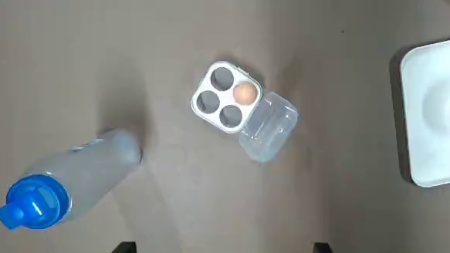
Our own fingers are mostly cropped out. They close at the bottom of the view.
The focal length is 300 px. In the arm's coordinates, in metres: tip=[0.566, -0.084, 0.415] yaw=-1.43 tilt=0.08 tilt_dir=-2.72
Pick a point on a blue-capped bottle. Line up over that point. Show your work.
Blue-capped bottle: pixel (62, 186)
Spot straight below the gripper: (237, 134)
Offset right in the image ≈ -0.200 m
Offset up in the image ≈ -0.028 m
Image right, in the arm's axes = (cos(yaw), sin(yaw)) = (cos(-1.43), sin(-1.43)) = (0.140, -0.990)
Image up, in the arm's axes = (-sin(yaw), cos(yaw)) = (0.990, 0.140)
Move = offset right × image right + offset up × image up = -0.200 × (0.140, -0.990) + (-0.028) × (0.990, 0.140) = (-0.056, 0.194) m
New position = tip + move = (0.566, -0.084) + (-0.056, 0.194) = (0.510, 0.110) m
Distance to move = √((-0.056)² + 0.194²) = 0.202 m
Lined up to begin with (within 0.02 m)? 0.202 ≥ 0.02, so no
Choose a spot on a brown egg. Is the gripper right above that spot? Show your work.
Brown egg: pixel (245, 91)
Spot straight below the gripper: (237, 134)
Offset right in the image ≈ 0.015 m
Offset up in the image ≈ 0.077 m
Image right, in the arm's axes = (cos(yaw), sin(yaw)) = (cos(-1.43), sin(-1.43)) = (0.140, -0.990)
Image up, in the arm's axes = (-sin(yaw), cos(yaw)) = (0.990, 0.140)
Move = offset right × image right + offset up × image up = 0.015 × (0.140, -0.990) + 0.077 × (0.990, 0.140) = (0.078, -0.004) m
New position = tip + move = (0.566, -0.084) + (0.078, -0.004) = (0.644, -0.088) m
Distance to move = √(0.078² + (-0.004)²) = 0.078 m
Lined up (within 0.02 m)? 0.078 ≥ 0.02, so no
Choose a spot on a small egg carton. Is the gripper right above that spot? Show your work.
Small egg carton: pixel (213, 102)
Spot straight below the gripper: (237, 134)
Offset right in the image ≈ -0.042 m
Offset up in the image ≈ 0.057 m
Image right, in the arm's axes = (cos(yaw), sin(yaw)) = (cos(-1.43), sin(-1.43)) = (0.140, -0.990)
Image up, in the arm's axes = (-sin(yaw), cos(yaw)) = (0.990, 0.140)
Move = offset right × image right + offset up × image up = -0.042 × (0.140, -0.990) + 0.057 × (0.990, 0.140) = (0.051, 0.050) m
New position = tip + move = (0.566, -0.084) + (0.051, 0.050) = (0.617, -0.034) m
Distance to move = √(0.051² + 0.050²) = 0.071 m
Lined up (within 0.02 m)? 0.071 ≥ 0.02, so no
